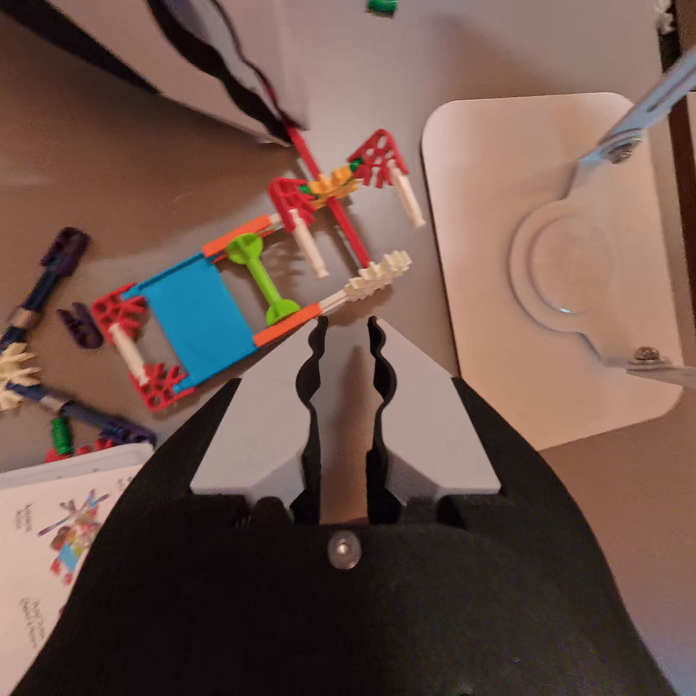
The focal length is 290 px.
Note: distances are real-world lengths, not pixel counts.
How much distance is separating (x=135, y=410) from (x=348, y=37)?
247mm

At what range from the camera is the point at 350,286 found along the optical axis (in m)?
0.150

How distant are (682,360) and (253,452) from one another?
0.304 m

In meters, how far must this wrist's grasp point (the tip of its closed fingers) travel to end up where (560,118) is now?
0.201

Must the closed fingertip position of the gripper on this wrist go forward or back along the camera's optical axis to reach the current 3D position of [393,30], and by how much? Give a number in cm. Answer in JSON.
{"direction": "forward", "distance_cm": 2.6}

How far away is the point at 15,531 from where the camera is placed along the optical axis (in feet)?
0.409

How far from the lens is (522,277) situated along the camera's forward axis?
18.5 centimetres

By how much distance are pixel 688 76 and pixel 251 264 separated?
0.223 meters

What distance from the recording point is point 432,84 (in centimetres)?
18.3

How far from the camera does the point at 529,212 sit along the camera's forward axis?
190 millimetres

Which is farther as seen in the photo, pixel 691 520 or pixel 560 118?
pixel 691 520

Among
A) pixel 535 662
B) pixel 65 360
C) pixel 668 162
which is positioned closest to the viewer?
pixel 535 662

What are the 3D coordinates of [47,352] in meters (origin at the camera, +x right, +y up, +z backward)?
(-0.152, -0.002, -0.148)

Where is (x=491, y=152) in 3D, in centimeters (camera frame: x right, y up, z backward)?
(9.2, 12.5, -18.6)

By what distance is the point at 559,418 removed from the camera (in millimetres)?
193

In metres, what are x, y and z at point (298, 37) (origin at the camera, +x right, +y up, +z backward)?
(-0.028, 0.180, -0.169)

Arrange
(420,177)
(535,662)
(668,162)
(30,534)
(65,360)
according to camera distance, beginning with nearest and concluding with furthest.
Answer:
(535,662), (30,534), (65,360), (420,177), (668,162)

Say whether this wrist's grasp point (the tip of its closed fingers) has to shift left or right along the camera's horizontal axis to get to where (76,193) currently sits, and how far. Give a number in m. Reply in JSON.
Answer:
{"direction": "left", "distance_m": 0.140}

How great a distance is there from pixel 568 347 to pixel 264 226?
8.07 inches

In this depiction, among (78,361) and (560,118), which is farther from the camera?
(560,118)

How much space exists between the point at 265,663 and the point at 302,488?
38 millimetres

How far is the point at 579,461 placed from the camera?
0.199 meters

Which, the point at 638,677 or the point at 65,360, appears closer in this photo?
the point at 638,677

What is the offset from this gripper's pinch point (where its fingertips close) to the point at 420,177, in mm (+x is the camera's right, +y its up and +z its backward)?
(45, 91, -29)

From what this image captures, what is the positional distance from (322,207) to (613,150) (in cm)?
18.2

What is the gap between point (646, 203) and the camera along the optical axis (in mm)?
204

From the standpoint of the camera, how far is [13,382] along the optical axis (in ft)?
0.457
